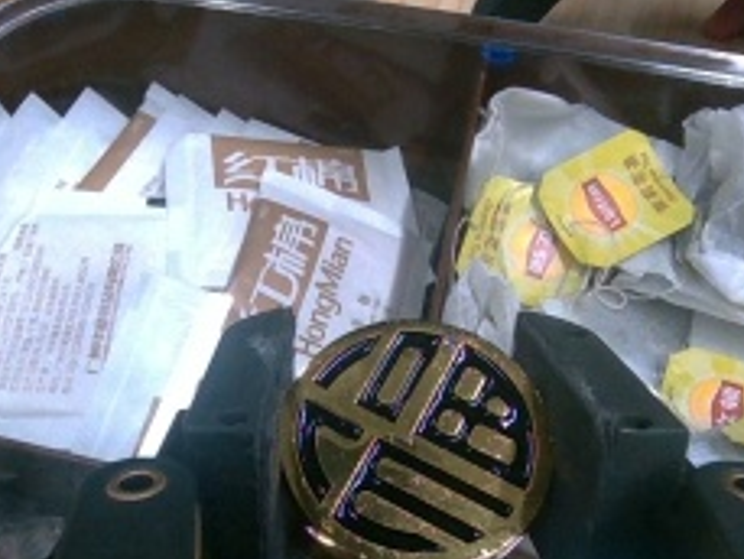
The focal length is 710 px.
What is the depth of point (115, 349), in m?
0.15
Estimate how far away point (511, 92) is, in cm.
16.4
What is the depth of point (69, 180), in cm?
18.6
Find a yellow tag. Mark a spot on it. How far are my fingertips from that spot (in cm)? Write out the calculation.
Where the fingertips would meet: pixel (398, 395), depth ≈ 11.4 cm
Yellow tag: pixel (612, 203), depth ≈ 16.8 cm
Forward = object depth − fingertip depth = 16.8 − 11.4 = 5.4 cm
Right of the fingertips ≈ 5.6 cm
Down from the fingertips ≈ -4.2 cm
Distance = √(forward² + right² + down²) = √(5.4² + 5.6² + (-4.2)²) = 8.8 cm
